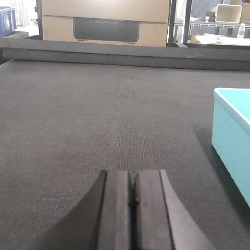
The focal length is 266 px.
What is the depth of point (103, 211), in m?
0.083
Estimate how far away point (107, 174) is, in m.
0.104
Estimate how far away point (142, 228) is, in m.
0.076
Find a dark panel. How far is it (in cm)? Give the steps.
Pixel: (105, 21)
Endpoints: (72, 28), (138, 31)
Size in pixels = sqrt((138 - 72)^2 + (31 - 28)^2) = 66 px
Real size ≈ 23.7 cm
Depth = focal length * real size / size in pixels = 266 * 23.7 / 66 = 95.5 cm
